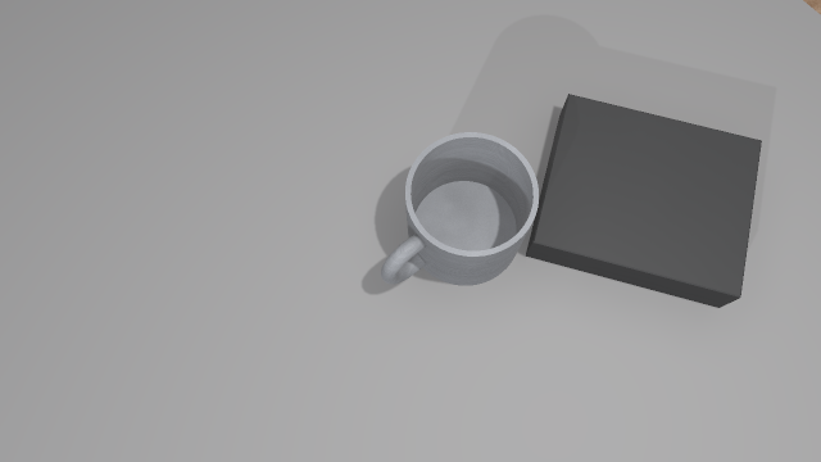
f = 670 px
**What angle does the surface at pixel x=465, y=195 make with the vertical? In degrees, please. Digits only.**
90

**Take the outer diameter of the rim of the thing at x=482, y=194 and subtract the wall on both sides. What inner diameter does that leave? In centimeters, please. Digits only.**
7

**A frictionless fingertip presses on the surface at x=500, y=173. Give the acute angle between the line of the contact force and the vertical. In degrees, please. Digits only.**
90

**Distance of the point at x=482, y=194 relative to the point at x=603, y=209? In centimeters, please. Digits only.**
8

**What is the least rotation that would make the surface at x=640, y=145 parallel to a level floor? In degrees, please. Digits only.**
0

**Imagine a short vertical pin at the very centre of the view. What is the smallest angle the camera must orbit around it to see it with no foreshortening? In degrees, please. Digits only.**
71

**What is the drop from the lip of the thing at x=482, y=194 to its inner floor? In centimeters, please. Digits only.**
6

